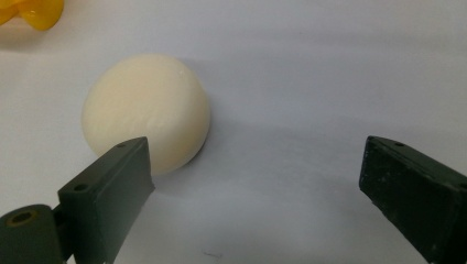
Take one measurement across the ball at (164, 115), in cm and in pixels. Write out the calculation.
Real span ≈ 6.7 cm
Edges: (90, 92), (208, 130)
Apparent span = √((208 - 90)² + (130 - 92)²) = 124 px
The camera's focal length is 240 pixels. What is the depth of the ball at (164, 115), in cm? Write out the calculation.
Distance = focal length × real span / apparent span = 240 × 6.7 / 124 = 13.0 cm
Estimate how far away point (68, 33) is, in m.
0.20
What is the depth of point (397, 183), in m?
0.07
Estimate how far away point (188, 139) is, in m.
0.12
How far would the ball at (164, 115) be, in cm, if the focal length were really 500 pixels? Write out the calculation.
Distance = focal length × real span / apparent span = 500 × 6.7 / 124 = 27.0 cm
